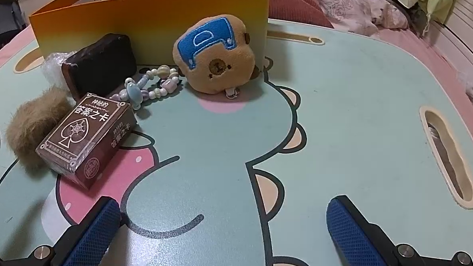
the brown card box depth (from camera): 11.4 centimetres
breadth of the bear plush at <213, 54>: 5.0 centimetres
